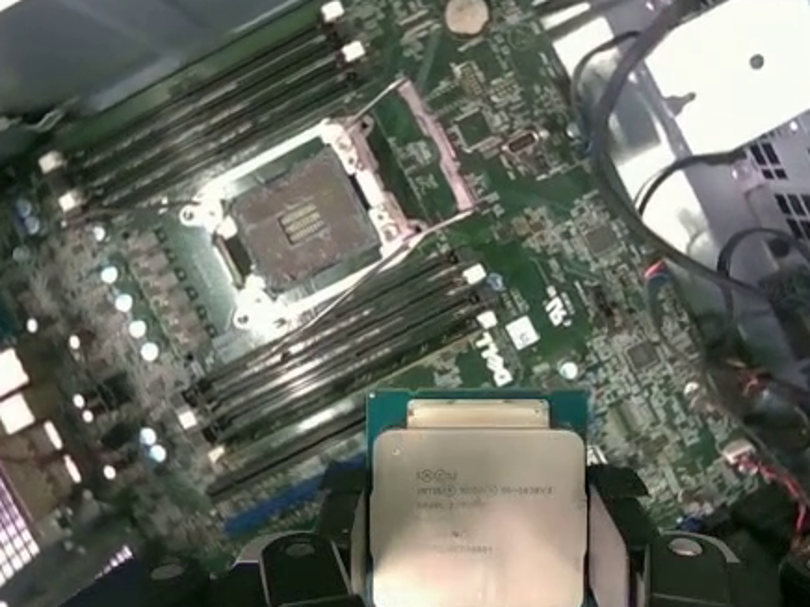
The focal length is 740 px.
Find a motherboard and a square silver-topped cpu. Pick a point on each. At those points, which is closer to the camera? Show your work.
Motherboard: pixel (352, 206), depth ≈ 34.7 cm
Square silver-topped cpu: pixel (480, 516), depth ≈ 14.2 cm
Comparison: 14.2 < 34.7
Closer: square silver-topped cpu
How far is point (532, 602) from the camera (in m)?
0.142
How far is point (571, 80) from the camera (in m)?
0.346
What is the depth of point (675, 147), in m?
0.358
